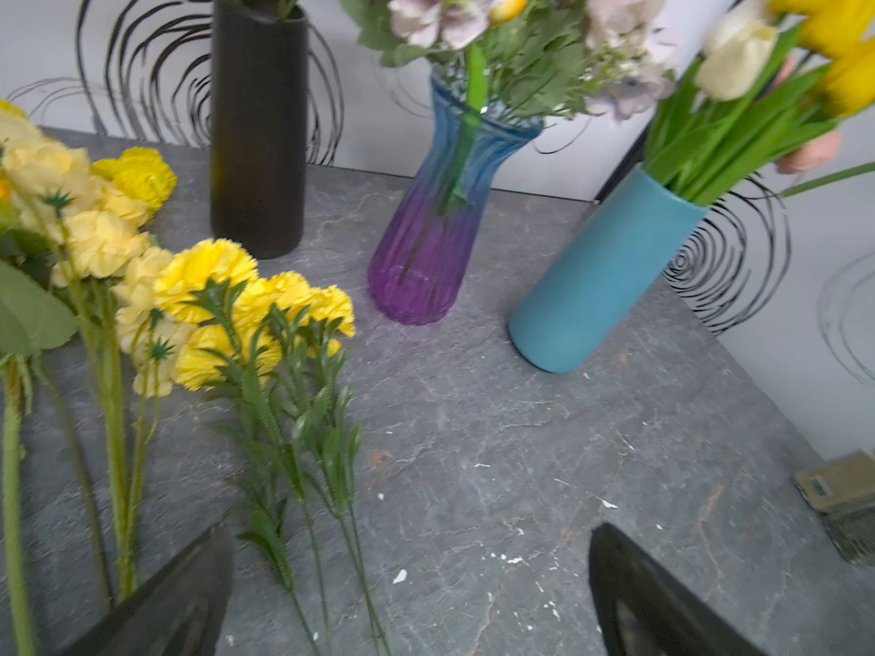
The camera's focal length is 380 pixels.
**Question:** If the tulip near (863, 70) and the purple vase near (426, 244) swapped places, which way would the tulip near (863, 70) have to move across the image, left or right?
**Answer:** Left.

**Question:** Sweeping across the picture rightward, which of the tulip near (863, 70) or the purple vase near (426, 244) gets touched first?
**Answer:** The purple vase.

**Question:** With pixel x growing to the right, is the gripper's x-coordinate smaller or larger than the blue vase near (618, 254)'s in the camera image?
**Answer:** Smaller.

